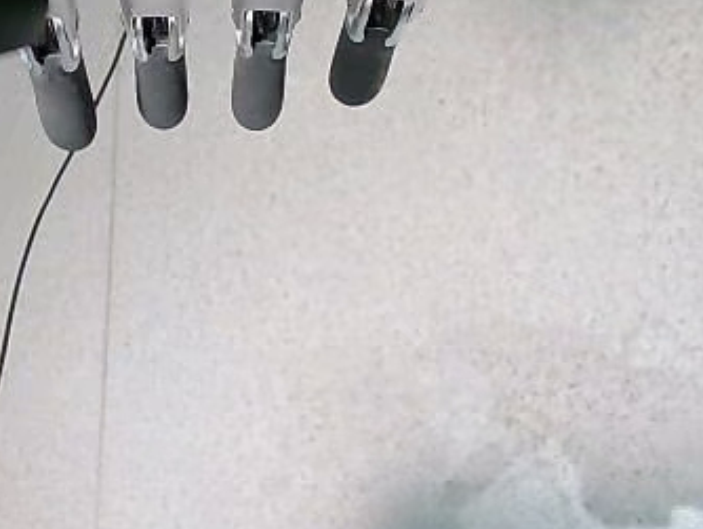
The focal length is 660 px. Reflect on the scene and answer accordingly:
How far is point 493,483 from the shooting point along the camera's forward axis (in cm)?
53.0

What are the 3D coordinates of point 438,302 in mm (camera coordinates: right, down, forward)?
(69, 31, 580)

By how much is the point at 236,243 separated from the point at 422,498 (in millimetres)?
288

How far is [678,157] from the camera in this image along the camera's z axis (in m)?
0.557

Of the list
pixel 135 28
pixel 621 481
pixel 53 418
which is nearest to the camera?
pixel 135 28

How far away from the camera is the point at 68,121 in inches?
6.05

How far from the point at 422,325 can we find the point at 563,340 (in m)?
0.103

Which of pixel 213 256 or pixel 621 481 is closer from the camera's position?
pixel 621 481

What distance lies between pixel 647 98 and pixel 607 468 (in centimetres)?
28.0

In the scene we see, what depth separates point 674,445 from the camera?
0.511 meters

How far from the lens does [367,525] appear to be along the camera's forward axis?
54.6 cm

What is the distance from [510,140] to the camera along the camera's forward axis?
0.601m

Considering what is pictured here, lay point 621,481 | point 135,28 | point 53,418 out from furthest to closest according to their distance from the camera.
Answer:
point 53,418 > point 621,481 > point 135,28

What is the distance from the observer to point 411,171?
0.622 metres

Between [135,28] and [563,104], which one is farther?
[563,104]

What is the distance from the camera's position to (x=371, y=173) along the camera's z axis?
2.082 ft

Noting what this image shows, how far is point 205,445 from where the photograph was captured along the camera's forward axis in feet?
1.991

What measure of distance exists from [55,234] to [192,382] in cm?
27.8

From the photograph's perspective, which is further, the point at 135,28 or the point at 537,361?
the point at 537,361

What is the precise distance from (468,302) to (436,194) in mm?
99

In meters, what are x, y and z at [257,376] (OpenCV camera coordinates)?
(-0.086, 0.103, 0.611)

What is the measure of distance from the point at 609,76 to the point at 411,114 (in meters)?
0.154

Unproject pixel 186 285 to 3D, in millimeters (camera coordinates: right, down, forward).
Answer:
(-168, 21, 664)
